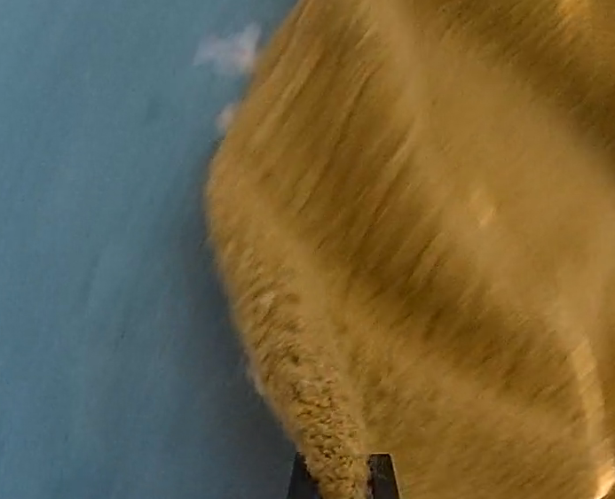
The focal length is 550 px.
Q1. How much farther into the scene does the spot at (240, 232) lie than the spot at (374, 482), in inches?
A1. The gap is 2.1 inches.

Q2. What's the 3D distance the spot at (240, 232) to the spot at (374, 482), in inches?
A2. That's roughly 3.3 inches.

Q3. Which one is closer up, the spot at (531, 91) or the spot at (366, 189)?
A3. The spot at (366, 189).

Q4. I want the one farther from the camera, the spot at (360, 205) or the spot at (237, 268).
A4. The farther one is the spot at (360, 205).

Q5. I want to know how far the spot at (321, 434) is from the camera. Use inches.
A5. About 4.7 inches.

